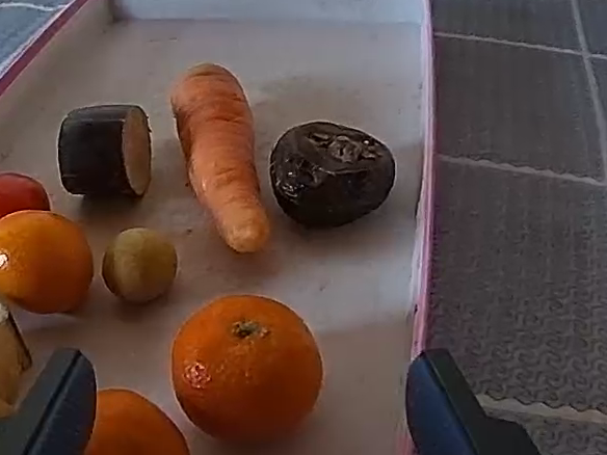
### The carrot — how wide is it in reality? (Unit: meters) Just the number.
0.025

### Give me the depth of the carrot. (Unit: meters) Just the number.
0.243

